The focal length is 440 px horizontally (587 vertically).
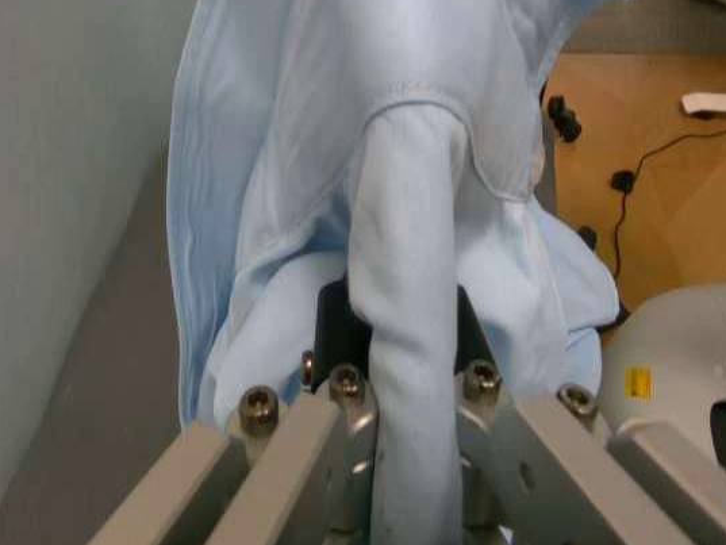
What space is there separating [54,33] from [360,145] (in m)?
0.59

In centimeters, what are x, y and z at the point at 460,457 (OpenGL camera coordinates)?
(2.1, -3.0, -9.6)

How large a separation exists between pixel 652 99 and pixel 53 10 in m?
1.43

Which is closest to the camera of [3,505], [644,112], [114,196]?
[3,505]

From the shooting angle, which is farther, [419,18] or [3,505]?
[3,505]

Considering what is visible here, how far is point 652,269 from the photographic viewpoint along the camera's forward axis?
1.00m

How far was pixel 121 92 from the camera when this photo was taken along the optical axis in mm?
625

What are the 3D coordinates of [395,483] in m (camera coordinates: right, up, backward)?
(0.007, -0.033, -0.092)

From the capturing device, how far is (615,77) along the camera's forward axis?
52.90 inches

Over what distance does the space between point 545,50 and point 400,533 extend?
0.12m

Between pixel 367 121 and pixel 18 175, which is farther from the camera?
pixel 18 175

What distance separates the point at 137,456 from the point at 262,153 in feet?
1.26

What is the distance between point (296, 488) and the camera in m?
0.07

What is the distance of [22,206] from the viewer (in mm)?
468

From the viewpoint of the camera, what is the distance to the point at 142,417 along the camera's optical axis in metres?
0.46

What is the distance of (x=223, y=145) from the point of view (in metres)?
0.16

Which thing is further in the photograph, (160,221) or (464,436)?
(160,221)

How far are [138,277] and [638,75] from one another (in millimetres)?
1427

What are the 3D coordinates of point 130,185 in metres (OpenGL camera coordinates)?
(-0.349, 0.098, -0.641)

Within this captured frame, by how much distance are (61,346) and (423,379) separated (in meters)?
0.57

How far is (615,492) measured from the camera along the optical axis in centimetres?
6.6

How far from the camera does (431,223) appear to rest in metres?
0.10

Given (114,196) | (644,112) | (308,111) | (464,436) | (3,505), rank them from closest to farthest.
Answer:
(464,436) < (308,111) < (3,505) < (114,196) < (644,112)
